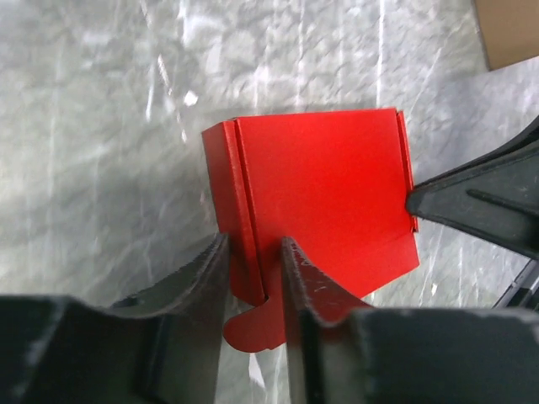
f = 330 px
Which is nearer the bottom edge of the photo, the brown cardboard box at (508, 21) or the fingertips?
the fingertips
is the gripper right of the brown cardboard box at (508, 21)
no
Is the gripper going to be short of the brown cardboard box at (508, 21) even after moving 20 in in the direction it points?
no
